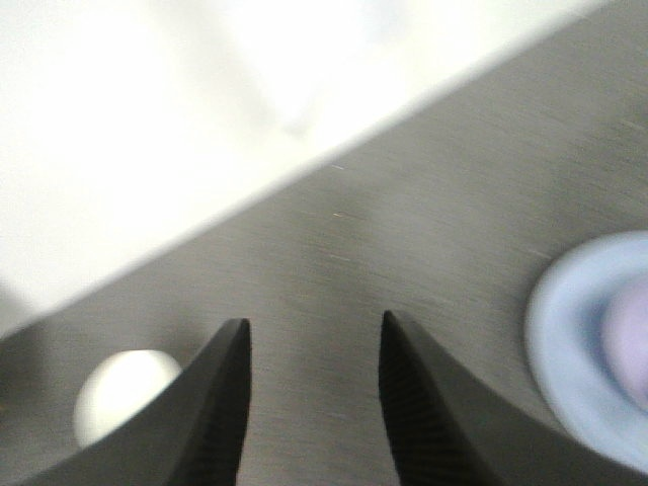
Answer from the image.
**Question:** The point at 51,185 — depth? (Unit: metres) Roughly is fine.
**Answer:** ~0.57m

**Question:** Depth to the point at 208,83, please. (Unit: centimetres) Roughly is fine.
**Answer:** ~55cm

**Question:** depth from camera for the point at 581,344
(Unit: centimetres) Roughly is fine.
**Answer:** ~43cm

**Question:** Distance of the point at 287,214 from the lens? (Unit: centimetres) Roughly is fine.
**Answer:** ~64cm

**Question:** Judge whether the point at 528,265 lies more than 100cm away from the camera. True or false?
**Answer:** False

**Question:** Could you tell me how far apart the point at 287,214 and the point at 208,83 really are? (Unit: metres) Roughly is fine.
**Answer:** ~0.19m

